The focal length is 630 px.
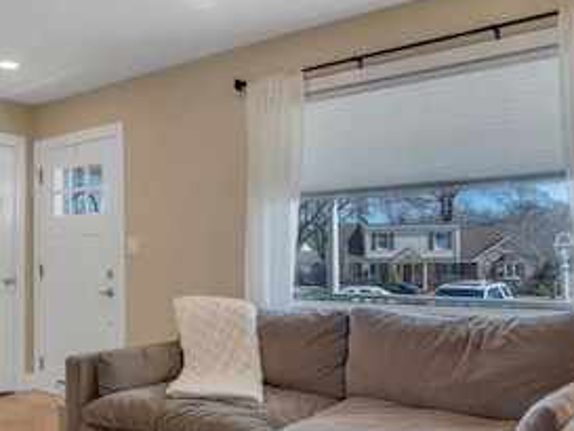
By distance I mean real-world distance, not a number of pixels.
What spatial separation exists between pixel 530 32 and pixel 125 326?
3.06m

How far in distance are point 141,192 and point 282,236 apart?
1277mm

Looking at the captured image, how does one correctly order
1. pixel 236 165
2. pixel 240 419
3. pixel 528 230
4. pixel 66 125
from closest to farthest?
pixel 240 419, pixel 528 230, pixel 236 165, pixel 66 125

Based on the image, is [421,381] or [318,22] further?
[318,22]

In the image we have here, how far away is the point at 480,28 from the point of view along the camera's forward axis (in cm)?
331

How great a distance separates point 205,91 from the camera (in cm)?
418

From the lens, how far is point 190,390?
9.58ft

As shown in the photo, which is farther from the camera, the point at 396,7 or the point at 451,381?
the point at 396,7

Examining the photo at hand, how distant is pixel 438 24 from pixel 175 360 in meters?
2.22

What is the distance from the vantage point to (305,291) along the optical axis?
3806 mm

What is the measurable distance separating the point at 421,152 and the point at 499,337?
1063 millimetres

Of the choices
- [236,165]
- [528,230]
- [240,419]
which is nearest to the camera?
[240,419]

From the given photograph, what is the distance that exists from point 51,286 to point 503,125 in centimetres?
350

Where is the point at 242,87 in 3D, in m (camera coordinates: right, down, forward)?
(-0.30, -0.79, 3.99)

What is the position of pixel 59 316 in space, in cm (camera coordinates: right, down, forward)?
(-186, 82, 483)

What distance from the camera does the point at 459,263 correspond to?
3416 millimetres

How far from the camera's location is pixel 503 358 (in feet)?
9.25

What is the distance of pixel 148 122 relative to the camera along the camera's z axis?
444 cm

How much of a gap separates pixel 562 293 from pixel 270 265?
1.45 metres

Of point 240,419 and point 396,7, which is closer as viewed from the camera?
point 240,419

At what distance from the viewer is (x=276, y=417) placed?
108 inches

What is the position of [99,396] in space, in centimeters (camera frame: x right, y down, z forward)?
(-96, 93, 303)

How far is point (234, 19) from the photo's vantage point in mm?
3621
